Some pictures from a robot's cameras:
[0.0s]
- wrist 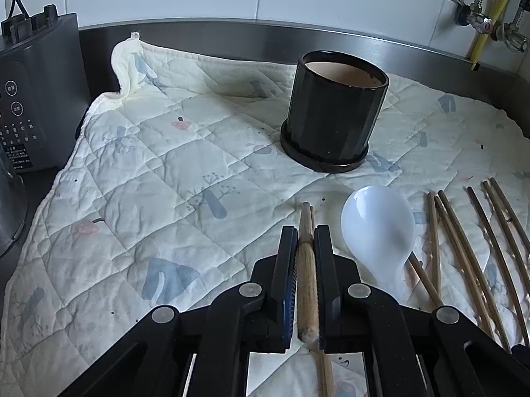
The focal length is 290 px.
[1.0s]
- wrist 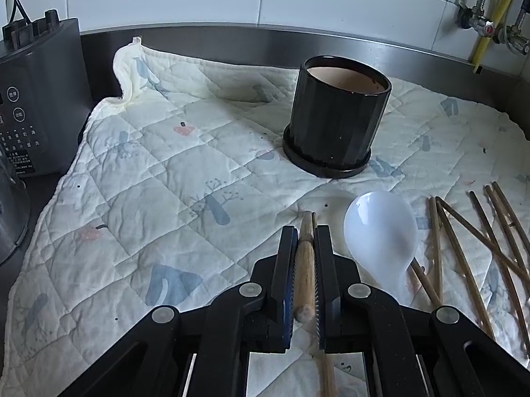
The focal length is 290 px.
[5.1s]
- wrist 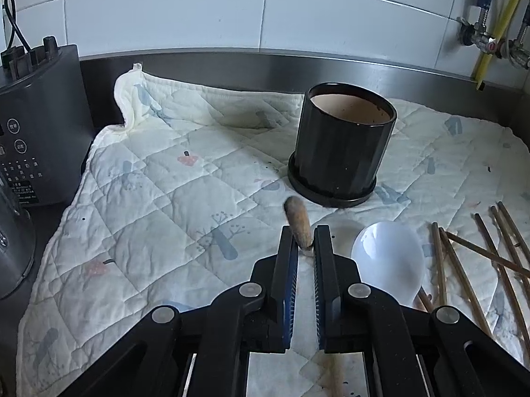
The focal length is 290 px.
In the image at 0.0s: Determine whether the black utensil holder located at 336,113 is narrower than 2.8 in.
no
